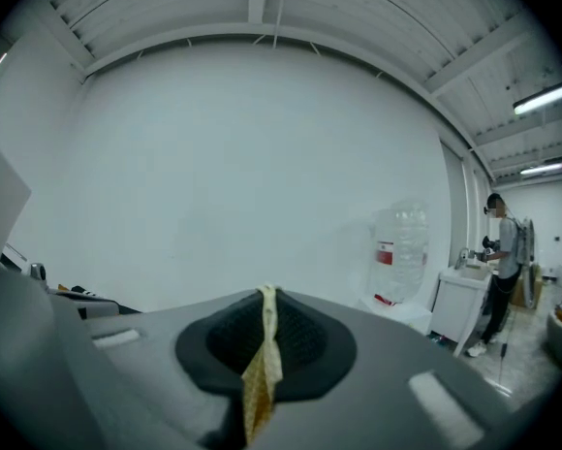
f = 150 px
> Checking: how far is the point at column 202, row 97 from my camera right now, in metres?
0.653 metres
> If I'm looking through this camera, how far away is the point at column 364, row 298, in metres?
0.711 metres
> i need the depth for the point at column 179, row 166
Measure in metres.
0.647 metres
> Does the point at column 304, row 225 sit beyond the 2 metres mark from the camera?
no
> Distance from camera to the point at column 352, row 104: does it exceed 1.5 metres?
no
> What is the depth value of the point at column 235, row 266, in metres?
0.704 metres
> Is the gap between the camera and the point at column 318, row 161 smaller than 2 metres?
yes
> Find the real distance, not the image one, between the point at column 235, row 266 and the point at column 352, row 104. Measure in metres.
1.334 metres
